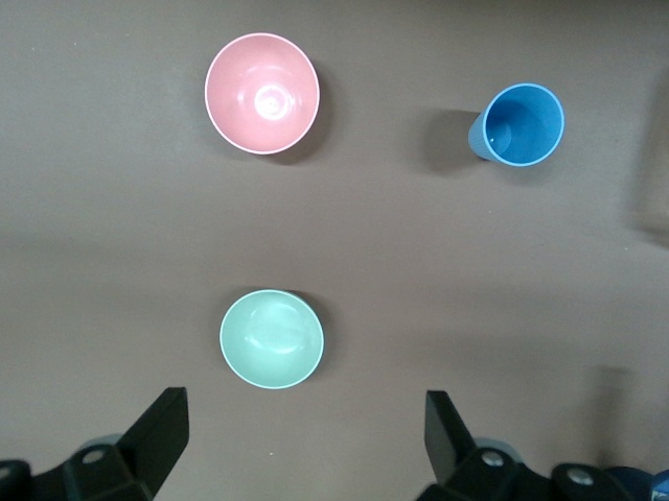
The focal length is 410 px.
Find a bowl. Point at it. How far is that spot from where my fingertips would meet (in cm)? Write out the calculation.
Where the fingertips would meet: at (310, 399), depth ~ 16.4 cm
Bowl: at (261, 86), depth ~ 51.1 cm
Forward = object depth - fingertip depth = 51.1 - 16.4 = 34.7 cm
Right of the fingertips ~ -8.5 cm
Down from the fingertips ~ -27.1 cm
Total distance = sqrt(forward**2 + right**2 + down**2) = sqrt(34.7**2 + (-8.5)**2 + (-27.1)**2) = 44.8 cm
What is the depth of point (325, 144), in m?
0.53
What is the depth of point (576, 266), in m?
0.54
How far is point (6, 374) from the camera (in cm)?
60.8
